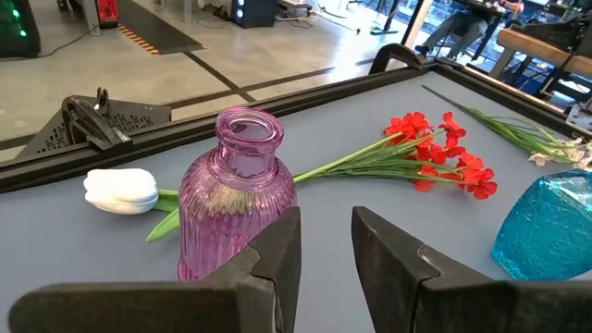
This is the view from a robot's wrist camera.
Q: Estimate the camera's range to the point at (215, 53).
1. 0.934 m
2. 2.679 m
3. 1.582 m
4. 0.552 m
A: 2
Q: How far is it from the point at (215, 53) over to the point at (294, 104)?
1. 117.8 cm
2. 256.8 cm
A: 2
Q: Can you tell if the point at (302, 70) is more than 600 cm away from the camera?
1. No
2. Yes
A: 1
